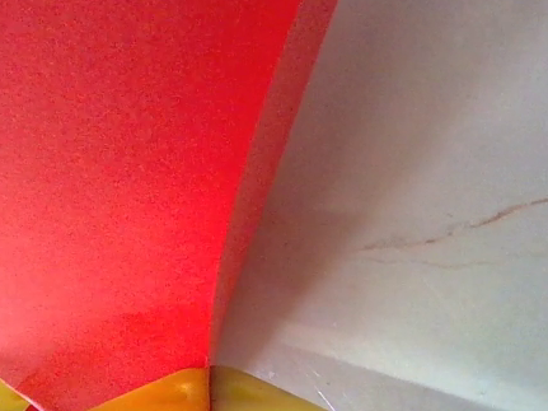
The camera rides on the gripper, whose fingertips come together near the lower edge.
Prompt: How far left or right of the fingertips is the plane near (92,152)?
Response: For the plane near (92,152): 2.0 centimetres to the left.

Prompt: To point my fingers straight at the plane near (92,152), up or down in my image?
Response: The answer is up.

Prompt: How far does the hand have to reach forward to get level with the plane near (92,152)?
Response: Close to 0.8 centimetres.

